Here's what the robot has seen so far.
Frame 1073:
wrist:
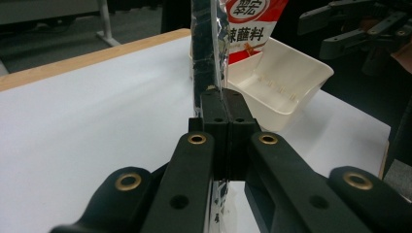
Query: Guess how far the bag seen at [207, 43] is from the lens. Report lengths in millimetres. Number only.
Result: 123
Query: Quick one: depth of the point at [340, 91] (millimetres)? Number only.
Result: 512
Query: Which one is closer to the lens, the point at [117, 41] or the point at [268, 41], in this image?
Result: point at [268, 41]
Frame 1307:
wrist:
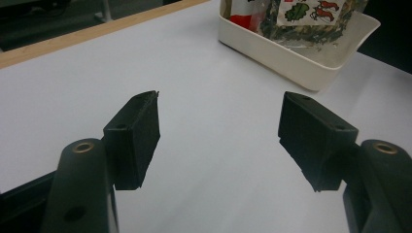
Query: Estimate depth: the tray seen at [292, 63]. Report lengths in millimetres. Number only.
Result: 325
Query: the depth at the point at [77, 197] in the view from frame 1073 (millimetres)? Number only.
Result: 231
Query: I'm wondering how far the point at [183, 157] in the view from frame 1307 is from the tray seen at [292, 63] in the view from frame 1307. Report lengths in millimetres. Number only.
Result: 223
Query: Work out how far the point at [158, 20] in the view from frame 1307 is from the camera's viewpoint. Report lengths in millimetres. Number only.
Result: 437
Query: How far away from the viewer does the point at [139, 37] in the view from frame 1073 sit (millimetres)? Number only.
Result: 1920
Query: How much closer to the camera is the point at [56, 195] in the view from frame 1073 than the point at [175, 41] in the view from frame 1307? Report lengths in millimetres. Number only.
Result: 161
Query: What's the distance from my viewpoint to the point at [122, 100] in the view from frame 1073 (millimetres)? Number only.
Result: 353
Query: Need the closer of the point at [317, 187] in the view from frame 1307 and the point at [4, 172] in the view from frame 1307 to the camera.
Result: point at [317, 187] in the view from frame 1307
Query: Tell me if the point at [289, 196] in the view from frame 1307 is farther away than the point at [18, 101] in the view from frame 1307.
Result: nope
